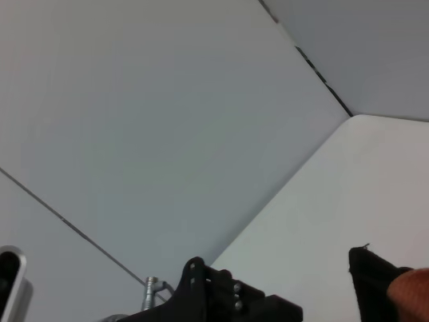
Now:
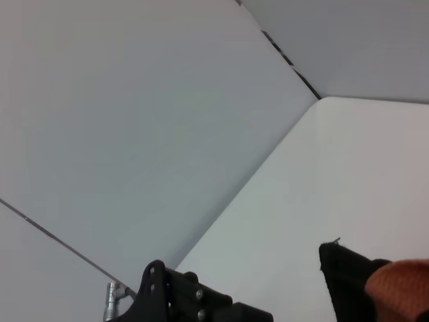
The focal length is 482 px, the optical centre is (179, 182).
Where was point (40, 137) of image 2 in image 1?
[80, 142]
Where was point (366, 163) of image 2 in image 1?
[395, 180]
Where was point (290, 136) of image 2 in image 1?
[320, 151]
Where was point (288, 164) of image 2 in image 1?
[317, 179]
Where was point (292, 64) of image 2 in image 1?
[325, 81]
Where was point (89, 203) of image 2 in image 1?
[122, 207]
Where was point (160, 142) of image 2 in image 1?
[192, 152]
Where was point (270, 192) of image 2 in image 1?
[298, 205]
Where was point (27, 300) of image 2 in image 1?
[59, 297]
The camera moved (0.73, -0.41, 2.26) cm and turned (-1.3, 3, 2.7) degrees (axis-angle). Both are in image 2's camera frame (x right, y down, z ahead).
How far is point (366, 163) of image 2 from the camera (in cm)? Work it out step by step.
In image 1: (395, 180)
Lens distortion: small
Without the rotation = (395, 180) rotated by (1.3, -3, -2.7) degrees = (365, 160)
Disparity in y = 160 − 163 = -3 px, too small to triangulate
Estimated depth ≈ 56.4 cm
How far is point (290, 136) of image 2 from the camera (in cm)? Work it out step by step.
In image 1: (320, 151)
Lens distortion: small
Without the rotation = (320, 151) rotated by (1.3, -3, -2.7) degrees = (291, 135)
Disparity in x = 291 − 290 = 1 px, too small to triangulate
Estimated depth ≈ 73.1 cm
